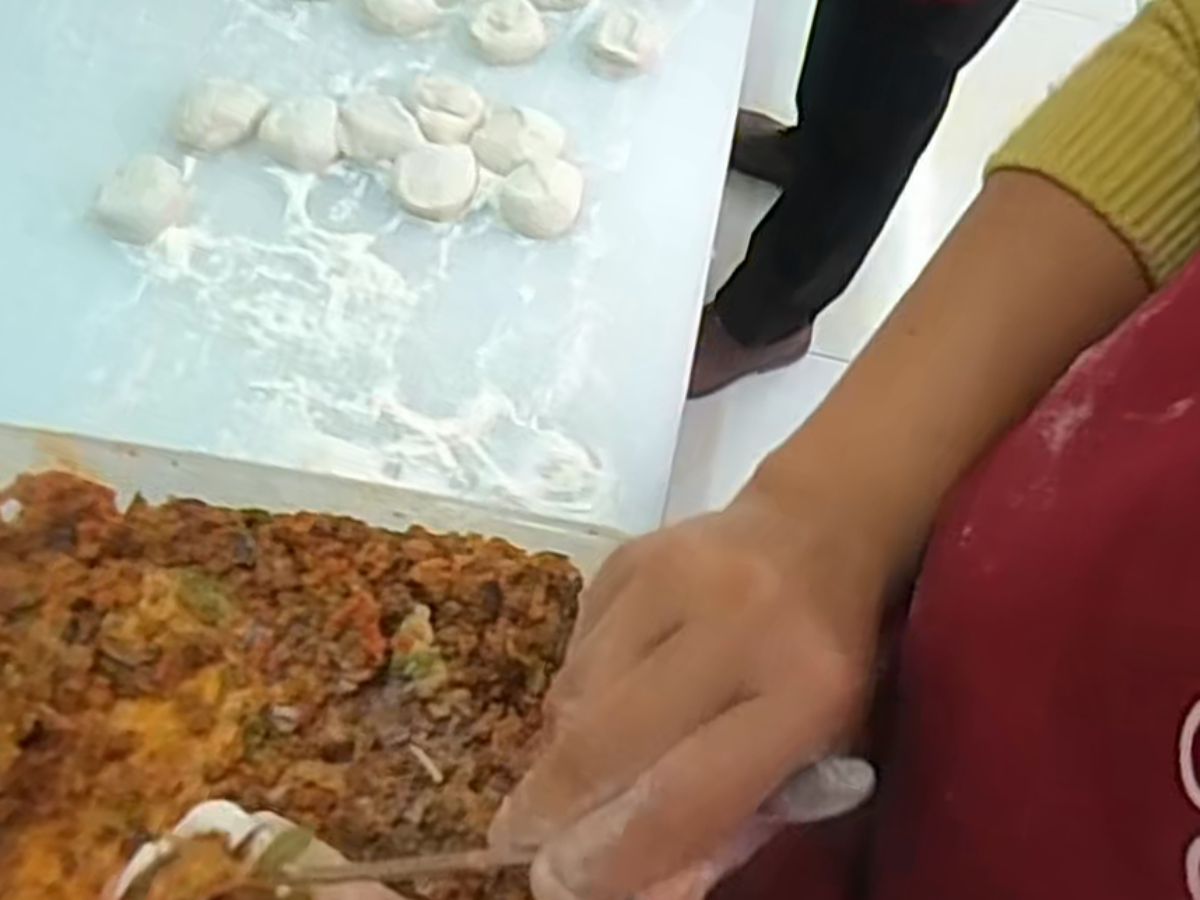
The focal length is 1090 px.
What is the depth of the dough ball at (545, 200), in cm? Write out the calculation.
Endpoints: (496, 200), (583, 200)
Actual span ≈ 4.5 cm
Apparent span = 583 - 496 = 87 px
Distance from the camera = focal length · actual span / apparent span = 1090 · 4.5 / 87 = 56.4 cm
